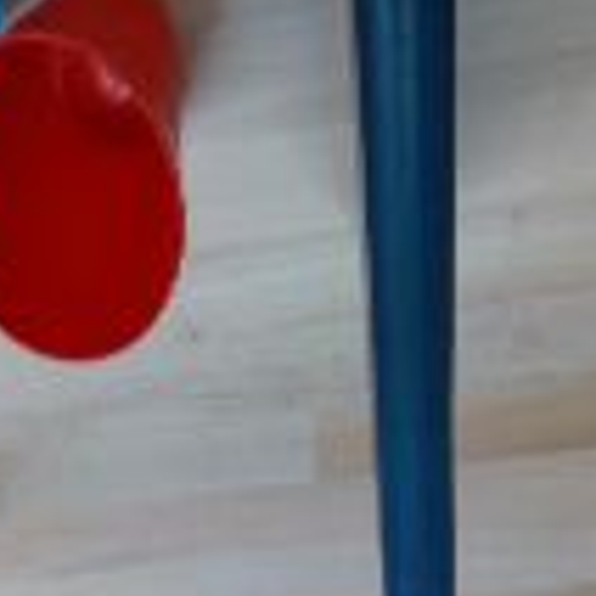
Checking the spot at pixel (238, 441) against the red cup at (64, 205), the farther from the camera turns out to be the spot at pixel (238, 441).
The photo places the spot at pixel (272, 340) at a depth of 326 millimetres.
Taking the spot at pixel (267, 98) as the reference, the spot at pixel (75, 565) is farther away by 103 millimetres.
Measured from the camera, the spot at pixel (193, 570) is 386 millimetres away.
